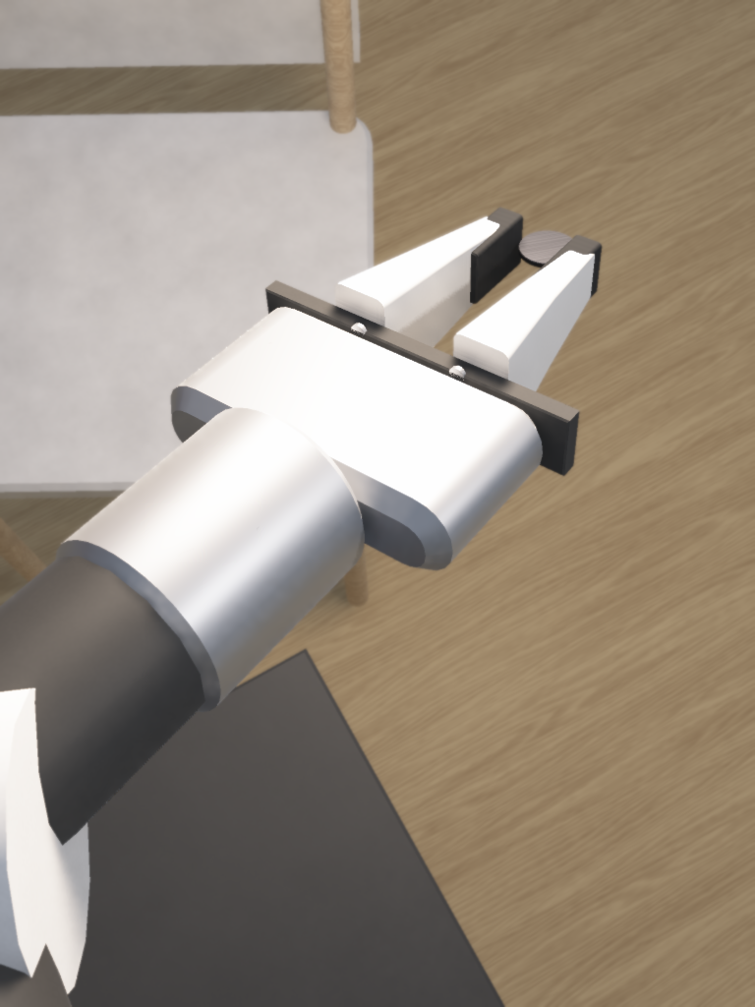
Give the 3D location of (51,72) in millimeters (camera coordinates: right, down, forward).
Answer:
(-496, -656, 1839)

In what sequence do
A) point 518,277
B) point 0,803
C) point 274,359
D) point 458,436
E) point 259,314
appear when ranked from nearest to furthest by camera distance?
point 0,803, point 458,436, point 274,359, point 259,314, point 518,277

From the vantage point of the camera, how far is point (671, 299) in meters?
1.69

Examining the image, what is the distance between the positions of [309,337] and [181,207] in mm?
930

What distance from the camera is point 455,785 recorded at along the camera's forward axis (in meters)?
1.47

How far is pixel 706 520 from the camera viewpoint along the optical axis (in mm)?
1583

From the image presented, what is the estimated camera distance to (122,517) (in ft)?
0.91

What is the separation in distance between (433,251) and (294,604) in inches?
5.15

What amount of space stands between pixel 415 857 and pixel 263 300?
0.70 metres

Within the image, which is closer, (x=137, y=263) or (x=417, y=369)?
(x=417, y=369)

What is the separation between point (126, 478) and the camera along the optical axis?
3.675ft

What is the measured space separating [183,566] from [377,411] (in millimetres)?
76

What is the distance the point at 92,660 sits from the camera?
25.5cm

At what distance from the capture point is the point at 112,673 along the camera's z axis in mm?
256

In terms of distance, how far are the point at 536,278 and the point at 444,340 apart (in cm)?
133.2

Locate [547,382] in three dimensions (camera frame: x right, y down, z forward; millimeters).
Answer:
(232, -166, 1653)

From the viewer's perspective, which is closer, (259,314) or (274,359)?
(274,359)

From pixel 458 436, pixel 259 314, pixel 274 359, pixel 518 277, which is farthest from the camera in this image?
pixel 518 277

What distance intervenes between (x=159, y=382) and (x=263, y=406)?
2.807ft

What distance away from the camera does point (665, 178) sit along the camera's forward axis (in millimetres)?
1760

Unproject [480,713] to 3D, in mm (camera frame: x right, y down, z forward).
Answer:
(128, 261, 1502)

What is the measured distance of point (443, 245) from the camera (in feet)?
1.21
